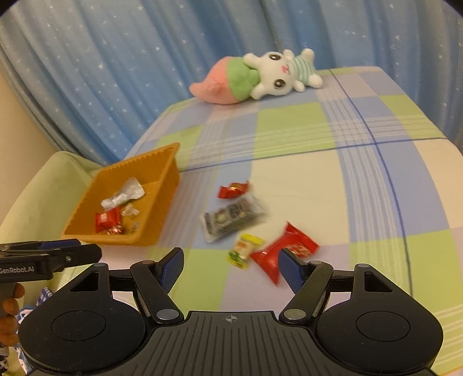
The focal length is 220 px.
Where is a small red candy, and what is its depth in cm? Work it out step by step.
Pixel: (232, 190)
Opposite edges: (217, 195), (249, 185)
Apparent span = sqrt((249 - 217)^2 + (195 - 185)^2) = 34 px
Actual span ≈ 5.3 cm
Distance from the camera = focal length * actual span / apparent span = 220 * 5.3 / 34 = 34.3 cm
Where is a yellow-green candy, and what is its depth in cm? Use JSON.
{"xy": [244, 250], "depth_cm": 26.5}
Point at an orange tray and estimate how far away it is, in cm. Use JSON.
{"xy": [165, 173], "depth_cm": 34.4}
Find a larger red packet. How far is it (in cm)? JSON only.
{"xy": [272, 253], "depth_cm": 22.6}
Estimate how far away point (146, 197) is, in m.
0.439
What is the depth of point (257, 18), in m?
0.491
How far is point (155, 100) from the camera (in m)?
0.870
